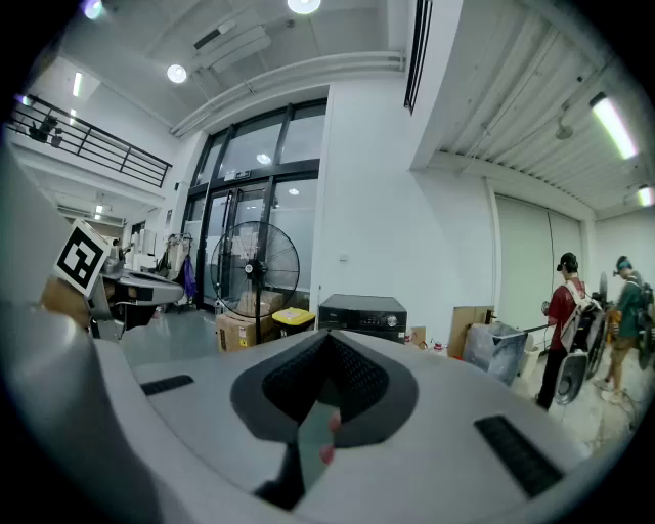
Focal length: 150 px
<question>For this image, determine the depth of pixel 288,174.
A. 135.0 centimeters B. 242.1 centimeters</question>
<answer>B</answer>
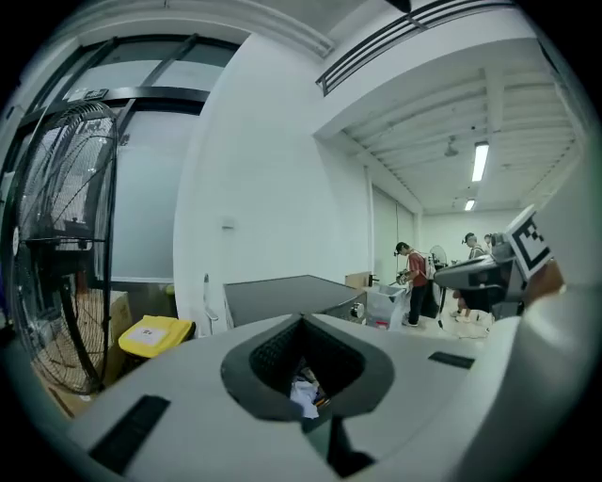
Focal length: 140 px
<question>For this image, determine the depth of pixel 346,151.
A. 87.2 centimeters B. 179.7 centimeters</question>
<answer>B</answer>
